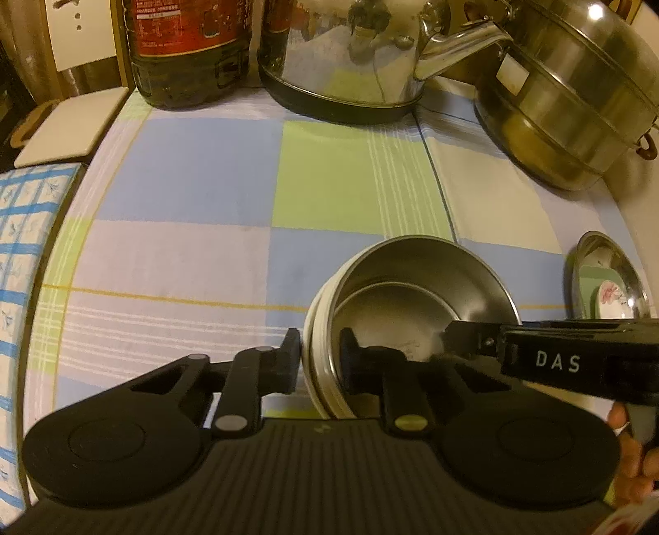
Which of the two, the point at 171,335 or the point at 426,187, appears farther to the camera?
the point at 426,187

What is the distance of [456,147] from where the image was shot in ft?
1.158

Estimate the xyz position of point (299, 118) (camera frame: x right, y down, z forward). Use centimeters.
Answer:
(-2.7, -16.7, 33.4)

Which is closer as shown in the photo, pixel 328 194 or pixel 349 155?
pixel 328 194

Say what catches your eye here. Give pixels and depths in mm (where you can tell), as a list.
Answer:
- dull steel pot (577, 103)
- steel bowl (412, 296): 184 mm
- mirror-glossy metal kettle (346, 54)
- smooth checked cloth (198, 181): 270 mm

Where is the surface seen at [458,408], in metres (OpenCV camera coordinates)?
(0.034, 0.037, 0.065)

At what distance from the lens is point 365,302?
0.179 m

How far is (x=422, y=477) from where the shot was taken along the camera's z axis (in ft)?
0.143

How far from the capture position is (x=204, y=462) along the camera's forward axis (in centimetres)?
4.6

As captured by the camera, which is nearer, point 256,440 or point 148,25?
point 256,440

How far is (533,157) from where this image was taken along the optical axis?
1.068 ft

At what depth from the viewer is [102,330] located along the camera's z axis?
191 mm

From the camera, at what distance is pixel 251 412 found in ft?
0.209

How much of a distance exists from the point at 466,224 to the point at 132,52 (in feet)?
1.377

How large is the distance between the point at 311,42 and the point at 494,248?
11.39 inches

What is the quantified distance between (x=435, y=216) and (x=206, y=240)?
0.717 feet

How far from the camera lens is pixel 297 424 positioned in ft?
0.198

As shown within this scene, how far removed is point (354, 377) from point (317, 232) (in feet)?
0.583
